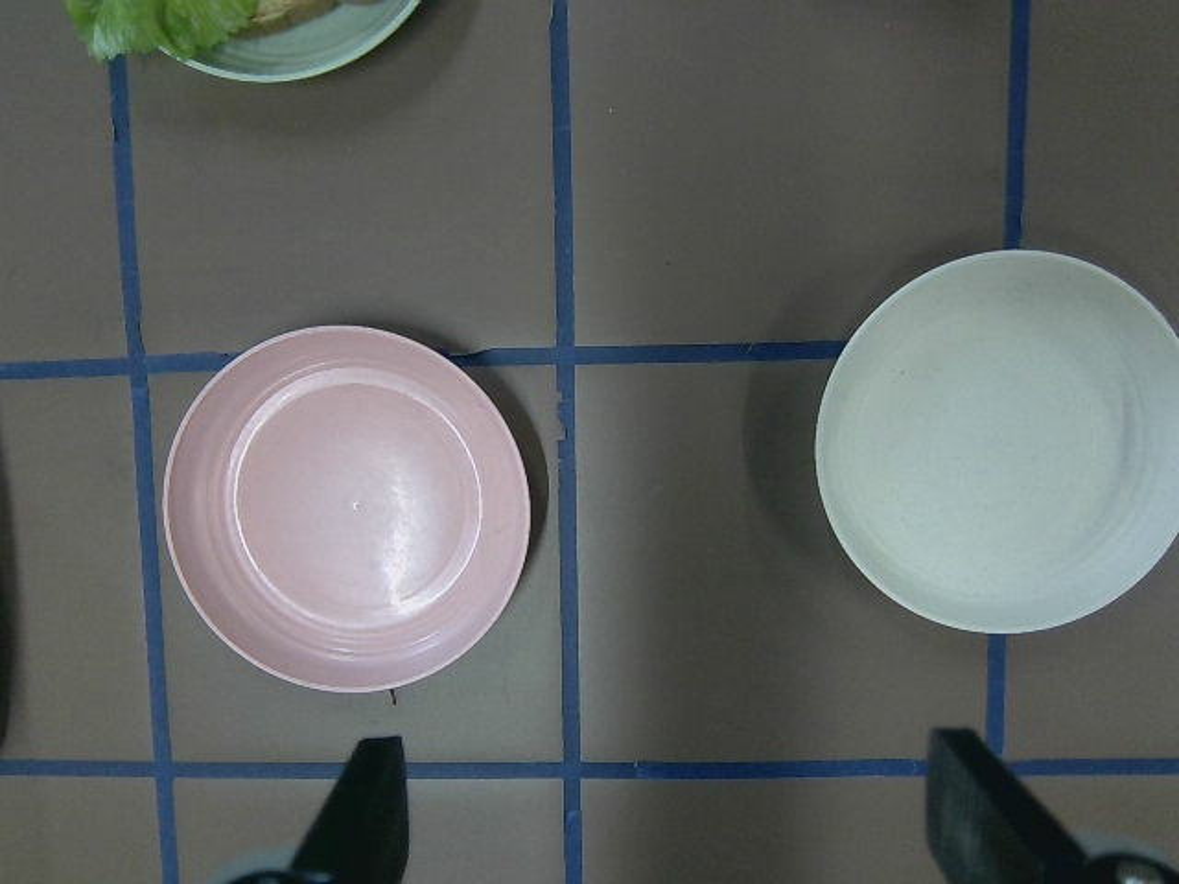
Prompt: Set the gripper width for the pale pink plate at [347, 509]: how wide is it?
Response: around 20.2 centimetres

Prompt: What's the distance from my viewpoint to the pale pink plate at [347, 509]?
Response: around 48.8 centimetres

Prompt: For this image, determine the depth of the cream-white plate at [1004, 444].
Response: around 46.6 centimetres

